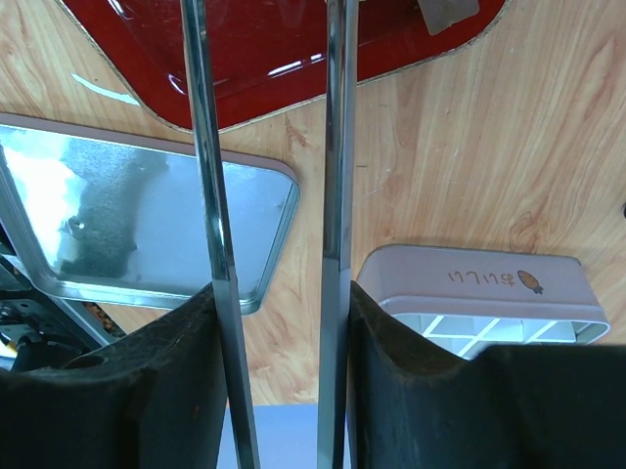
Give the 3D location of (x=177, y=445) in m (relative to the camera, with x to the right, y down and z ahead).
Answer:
(-0.025, 0.039, 0.077)

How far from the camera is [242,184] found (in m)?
0.257

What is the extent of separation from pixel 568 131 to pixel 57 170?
30.1 cm

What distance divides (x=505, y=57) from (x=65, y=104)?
22.4 cm

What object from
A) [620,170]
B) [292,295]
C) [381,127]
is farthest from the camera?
[292,295]

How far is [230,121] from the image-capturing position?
20.6 cm

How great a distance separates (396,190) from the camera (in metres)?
0.275

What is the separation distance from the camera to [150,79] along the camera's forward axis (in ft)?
0.637

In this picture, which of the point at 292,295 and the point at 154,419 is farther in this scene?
the point at 292,295

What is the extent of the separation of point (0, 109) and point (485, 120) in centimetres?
26.2

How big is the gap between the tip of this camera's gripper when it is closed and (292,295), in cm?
23.2

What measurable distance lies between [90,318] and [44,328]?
4.3 centimetres

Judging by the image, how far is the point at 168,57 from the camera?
19.4 cm

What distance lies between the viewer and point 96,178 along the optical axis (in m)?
0.256

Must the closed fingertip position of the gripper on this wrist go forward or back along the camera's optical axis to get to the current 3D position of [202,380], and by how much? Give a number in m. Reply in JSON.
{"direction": "back", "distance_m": 0.055}

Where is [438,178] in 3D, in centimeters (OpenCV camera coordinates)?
(8.0, -3.6, 26.8)

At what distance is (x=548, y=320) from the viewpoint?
30.2 centimetres

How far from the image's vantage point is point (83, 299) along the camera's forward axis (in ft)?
1.149

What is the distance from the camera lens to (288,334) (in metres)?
0.442

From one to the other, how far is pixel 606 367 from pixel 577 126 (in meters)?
0.251

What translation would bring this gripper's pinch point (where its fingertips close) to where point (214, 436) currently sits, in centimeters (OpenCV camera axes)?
(-1.6, 3.4, -4.3)

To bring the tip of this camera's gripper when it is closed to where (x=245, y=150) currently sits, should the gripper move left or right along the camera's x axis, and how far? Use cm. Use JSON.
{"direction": "left", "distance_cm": 3.1}

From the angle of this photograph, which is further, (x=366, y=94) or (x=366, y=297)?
(x=366, y=94)

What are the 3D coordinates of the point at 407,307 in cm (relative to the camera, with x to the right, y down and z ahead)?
(6.5, 5.0, 28.9)

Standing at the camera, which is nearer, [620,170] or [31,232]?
[620,170]

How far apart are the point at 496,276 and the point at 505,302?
22 millimetres

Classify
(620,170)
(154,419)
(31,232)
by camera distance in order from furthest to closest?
(31,232) > (620,170) > (154,419)
